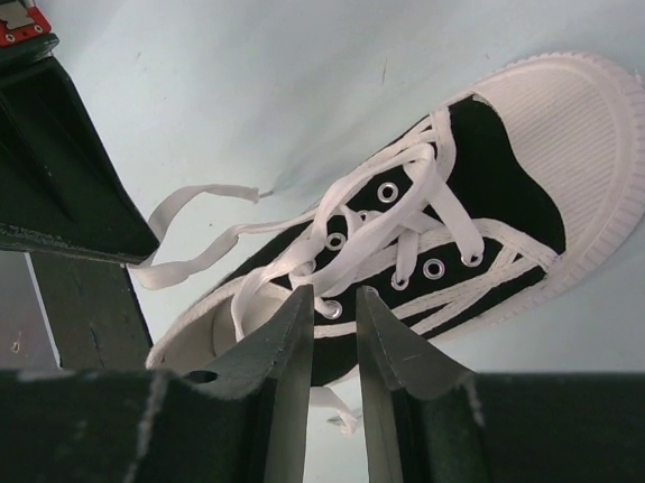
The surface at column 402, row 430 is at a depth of 5 cm.
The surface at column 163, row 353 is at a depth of 21 cm.
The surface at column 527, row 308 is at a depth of 18 cm.
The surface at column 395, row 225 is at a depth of 17 cm.
